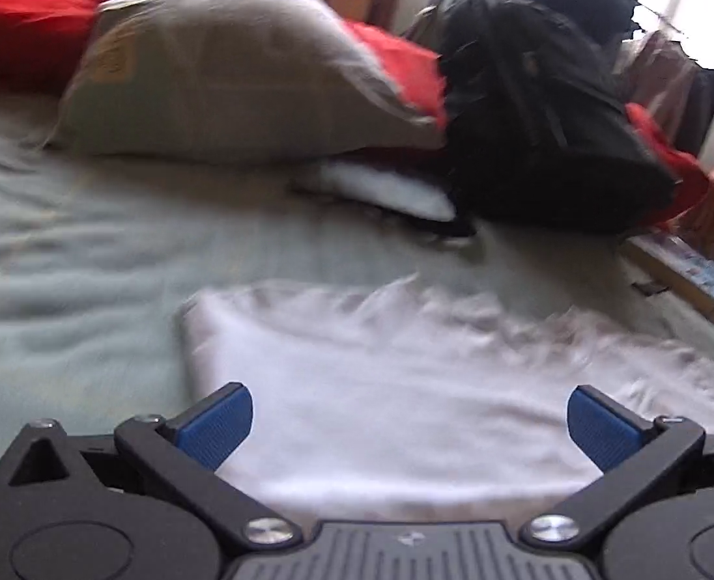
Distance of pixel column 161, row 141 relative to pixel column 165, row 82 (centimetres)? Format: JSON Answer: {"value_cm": 6.4}
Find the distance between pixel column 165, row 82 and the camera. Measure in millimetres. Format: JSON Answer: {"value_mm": 448}
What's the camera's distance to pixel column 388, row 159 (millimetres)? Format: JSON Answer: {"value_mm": 639}
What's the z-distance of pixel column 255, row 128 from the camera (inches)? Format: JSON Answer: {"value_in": 19.1}
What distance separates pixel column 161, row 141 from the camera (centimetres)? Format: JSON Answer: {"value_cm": 45.3}
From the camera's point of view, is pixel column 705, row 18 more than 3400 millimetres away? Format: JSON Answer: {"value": false}
